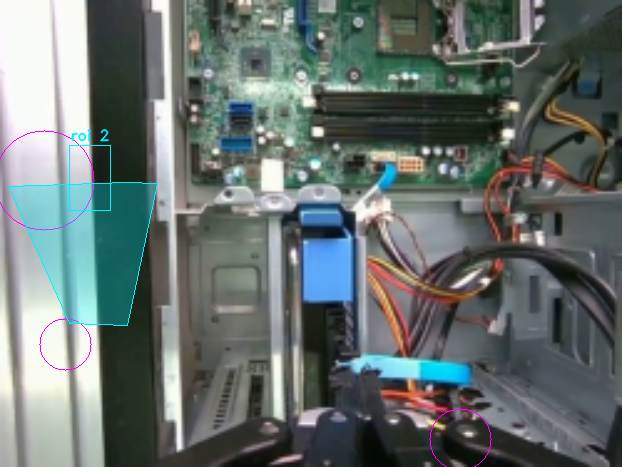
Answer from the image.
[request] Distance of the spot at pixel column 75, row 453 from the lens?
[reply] 32.2 cm.
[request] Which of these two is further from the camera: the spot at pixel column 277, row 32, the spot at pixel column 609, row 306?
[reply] The spot at pixel column 277, row 32.
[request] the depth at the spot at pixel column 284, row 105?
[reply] 30.7 cm.
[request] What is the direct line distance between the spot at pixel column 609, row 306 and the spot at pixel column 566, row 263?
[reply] 3.2 cm.
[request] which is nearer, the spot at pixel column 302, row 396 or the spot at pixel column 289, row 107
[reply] The spot at pixel column 302, row 396.
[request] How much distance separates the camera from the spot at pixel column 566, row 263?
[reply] 23.8 cm.
